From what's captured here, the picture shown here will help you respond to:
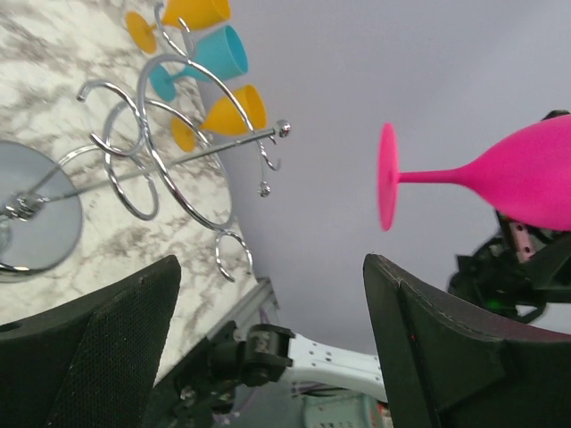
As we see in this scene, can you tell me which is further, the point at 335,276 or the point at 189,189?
the point at 335,276

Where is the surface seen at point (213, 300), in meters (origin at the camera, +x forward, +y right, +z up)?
(0.661, -0.142, -0.154)

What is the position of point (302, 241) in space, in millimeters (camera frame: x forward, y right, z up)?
(846, 32, -54)

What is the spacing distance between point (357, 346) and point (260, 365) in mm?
404

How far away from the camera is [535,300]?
14.75 inches

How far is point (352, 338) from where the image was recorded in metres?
0.860

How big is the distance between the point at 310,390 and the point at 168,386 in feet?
1.591

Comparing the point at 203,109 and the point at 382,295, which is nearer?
the point at 382,295

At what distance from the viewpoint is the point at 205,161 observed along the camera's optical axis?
0.750 metres

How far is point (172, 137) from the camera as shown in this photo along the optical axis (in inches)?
25.87

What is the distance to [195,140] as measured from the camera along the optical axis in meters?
0.728

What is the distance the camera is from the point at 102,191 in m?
0.475

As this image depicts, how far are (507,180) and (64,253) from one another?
428mm

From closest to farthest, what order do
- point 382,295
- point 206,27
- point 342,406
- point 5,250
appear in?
point 382,295 < point 5,250 < point 206,27 < point 342,406

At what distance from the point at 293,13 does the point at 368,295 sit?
30.21 inches

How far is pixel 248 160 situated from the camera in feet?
2.768

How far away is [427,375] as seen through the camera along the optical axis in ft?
0.280
